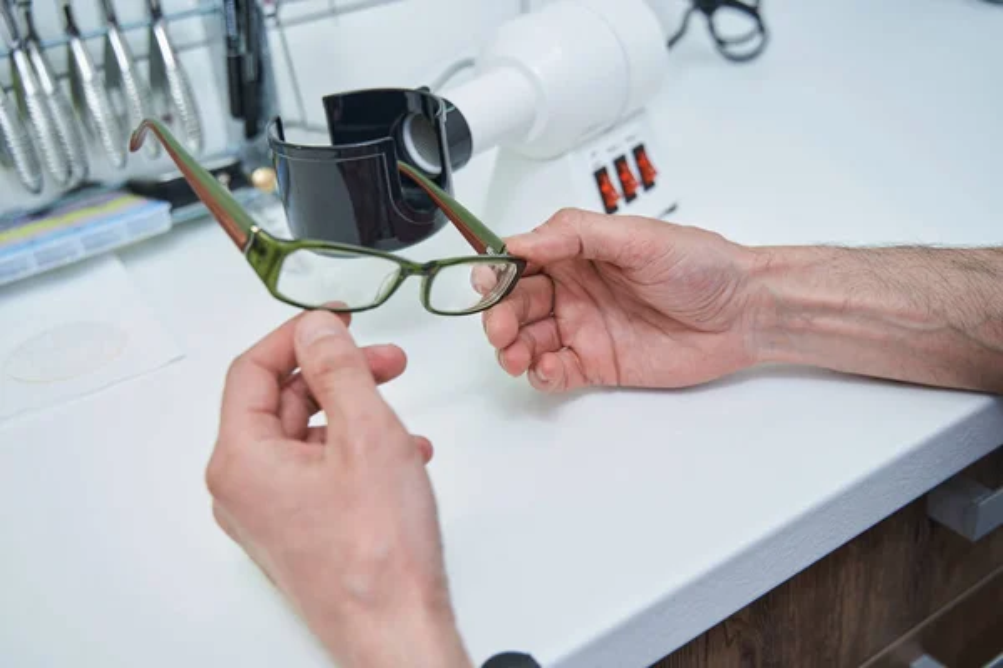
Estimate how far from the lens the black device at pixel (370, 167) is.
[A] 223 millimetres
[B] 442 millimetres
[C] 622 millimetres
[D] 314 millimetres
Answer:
[C] 622 millimetres
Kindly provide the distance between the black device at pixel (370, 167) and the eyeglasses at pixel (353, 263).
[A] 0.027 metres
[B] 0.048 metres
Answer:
[B] 0.048 metres
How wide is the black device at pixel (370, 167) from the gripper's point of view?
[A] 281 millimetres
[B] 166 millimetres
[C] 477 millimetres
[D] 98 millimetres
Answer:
[D] 98 millimetres
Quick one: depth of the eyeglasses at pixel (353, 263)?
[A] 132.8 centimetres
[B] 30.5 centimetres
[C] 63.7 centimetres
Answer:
[C] 63.7 centimetres
